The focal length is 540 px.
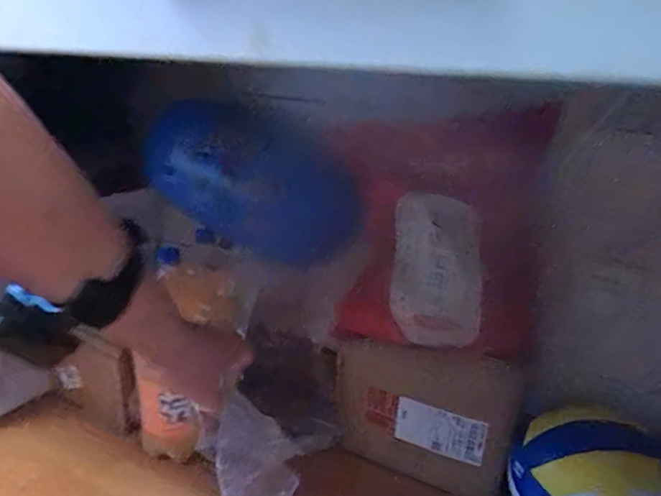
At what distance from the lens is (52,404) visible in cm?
95.4

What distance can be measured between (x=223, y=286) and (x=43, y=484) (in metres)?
0.383

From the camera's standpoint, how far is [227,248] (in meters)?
0.861

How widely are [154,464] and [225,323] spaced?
0.237 m

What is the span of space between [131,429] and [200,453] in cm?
15.6

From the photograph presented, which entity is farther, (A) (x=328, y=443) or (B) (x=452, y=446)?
(A) (x=328, y=443)

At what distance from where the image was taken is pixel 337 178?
0.734 meters

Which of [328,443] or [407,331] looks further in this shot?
[328,443]

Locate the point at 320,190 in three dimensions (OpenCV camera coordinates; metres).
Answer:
(-0.015, -0.080, 0.751)

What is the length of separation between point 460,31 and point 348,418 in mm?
702

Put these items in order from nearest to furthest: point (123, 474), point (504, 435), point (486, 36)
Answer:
point (486, 36) < point (504, 435) < point (123, 474)

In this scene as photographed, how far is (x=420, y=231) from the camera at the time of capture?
0.706 meters

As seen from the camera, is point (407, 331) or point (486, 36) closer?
point (486, 36)

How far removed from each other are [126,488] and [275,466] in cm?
22.7

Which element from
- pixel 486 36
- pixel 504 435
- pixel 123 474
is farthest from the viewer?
pixel 123 474

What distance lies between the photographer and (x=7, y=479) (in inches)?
31.26

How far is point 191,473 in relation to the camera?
81.2cm

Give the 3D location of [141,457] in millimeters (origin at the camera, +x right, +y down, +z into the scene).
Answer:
(-295, 326, 836)

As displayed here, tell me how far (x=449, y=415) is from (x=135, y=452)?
49.1 cm

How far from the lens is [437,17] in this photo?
9.78 inches

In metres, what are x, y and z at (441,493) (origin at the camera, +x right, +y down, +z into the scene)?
(0.163, 0.360, 0.788)

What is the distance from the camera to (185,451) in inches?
32.43

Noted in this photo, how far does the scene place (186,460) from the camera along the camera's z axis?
82.6 cm
